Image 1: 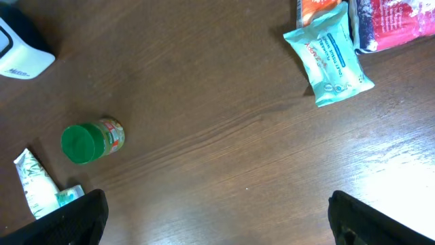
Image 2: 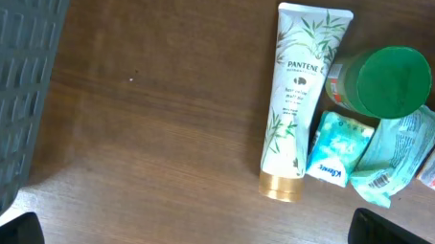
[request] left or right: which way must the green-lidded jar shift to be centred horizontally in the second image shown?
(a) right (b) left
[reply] (b)
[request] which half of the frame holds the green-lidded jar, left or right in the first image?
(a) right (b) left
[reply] (b)
